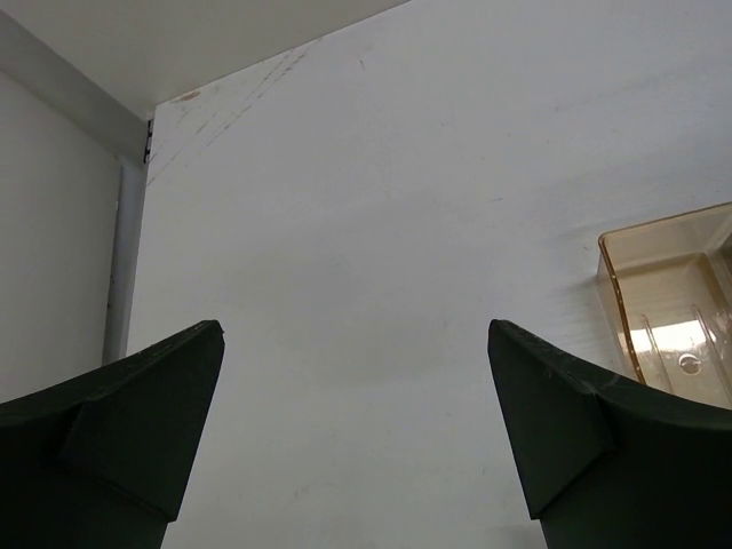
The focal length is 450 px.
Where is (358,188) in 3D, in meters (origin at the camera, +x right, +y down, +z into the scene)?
(-0.010, -0.089, 0.432)

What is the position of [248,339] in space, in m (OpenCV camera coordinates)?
(-0.113, 0.054, 0.419)

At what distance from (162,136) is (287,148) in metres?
0.204

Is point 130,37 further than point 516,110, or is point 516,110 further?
point 130,37

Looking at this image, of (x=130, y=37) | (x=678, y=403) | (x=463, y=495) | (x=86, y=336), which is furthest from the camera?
(x=86, y=336)

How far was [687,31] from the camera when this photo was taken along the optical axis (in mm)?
364

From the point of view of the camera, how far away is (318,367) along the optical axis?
38.3 cm

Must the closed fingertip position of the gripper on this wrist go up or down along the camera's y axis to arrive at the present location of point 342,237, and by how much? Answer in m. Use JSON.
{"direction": "up", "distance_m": 0.057}

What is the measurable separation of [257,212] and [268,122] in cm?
11.6

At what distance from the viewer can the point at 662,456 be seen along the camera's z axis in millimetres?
62

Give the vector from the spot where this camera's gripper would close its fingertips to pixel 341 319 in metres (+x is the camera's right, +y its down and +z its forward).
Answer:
(-0.018, 0.017, 0.241)

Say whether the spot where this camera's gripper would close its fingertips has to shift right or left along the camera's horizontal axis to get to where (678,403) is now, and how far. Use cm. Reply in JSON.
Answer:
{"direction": "right", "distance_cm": 6.1}

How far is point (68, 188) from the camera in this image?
0.570 metres

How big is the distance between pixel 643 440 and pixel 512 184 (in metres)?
0.335

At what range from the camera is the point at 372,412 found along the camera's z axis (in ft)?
1.158

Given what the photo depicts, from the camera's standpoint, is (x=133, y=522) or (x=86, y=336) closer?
(x=133, y=522)

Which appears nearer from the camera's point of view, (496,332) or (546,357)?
(546,357)

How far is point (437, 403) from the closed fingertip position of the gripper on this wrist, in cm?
21.1

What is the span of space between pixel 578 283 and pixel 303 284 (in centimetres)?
23.3

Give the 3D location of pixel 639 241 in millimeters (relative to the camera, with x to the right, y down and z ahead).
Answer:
(173, -25, 283)

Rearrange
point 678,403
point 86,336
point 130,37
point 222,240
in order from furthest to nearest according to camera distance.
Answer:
point 86,336, point 130,37, point 222,240, point 678,403

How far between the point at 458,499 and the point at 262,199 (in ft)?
1.106

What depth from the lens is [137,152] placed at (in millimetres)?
688

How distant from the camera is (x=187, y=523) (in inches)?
14.89

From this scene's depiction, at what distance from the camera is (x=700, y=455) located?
5.5 centimetres

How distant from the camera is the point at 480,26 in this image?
1.455ft

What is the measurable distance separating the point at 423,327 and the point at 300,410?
0.410ft
